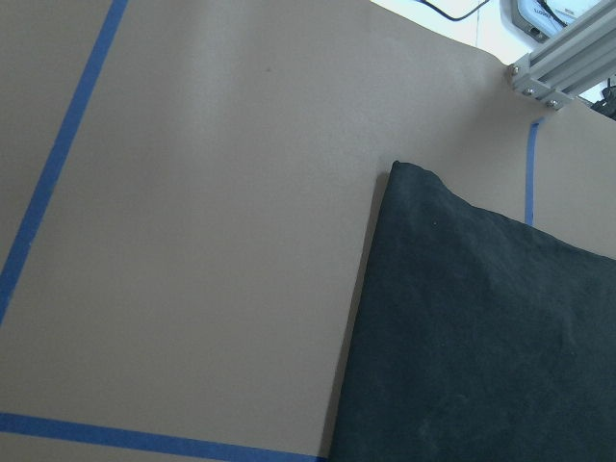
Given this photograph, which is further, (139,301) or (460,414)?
(460,414)

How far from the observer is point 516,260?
40.8cm

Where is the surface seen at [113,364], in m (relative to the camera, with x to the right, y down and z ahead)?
(-0.120, 0.080, 0.274)

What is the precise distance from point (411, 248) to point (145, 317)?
208 mm

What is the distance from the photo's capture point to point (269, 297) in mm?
321

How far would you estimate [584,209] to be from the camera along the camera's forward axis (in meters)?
0.47

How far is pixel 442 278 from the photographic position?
369 mm

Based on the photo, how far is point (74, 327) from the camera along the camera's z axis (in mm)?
271

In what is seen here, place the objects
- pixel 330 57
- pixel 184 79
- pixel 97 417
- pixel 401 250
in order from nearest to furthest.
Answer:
pixel 97 417 < pixel 184 79 < pixel 401 250 < pixel 330 57

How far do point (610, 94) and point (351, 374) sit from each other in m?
0.59

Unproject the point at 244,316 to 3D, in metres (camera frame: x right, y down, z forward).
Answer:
(-0.044, 0.057, 0.311)

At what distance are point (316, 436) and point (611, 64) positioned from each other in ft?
1.38

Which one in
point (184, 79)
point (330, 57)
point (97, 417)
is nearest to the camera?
point (97, 417)

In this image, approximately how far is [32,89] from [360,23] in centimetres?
28.0

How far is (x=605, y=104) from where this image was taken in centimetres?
64.5

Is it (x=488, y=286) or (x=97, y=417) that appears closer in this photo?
(x=97, y=417)

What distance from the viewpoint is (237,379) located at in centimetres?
29.9

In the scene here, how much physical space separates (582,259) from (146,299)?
0.41m

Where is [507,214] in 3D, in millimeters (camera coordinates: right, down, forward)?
(190, -19, 428)

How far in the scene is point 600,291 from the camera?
0.44 meters

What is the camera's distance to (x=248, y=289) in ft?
1.04

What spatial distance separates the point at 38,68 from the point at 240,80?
13.9 cm

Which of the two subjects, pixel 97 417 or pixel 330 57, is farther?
pixel 330 57
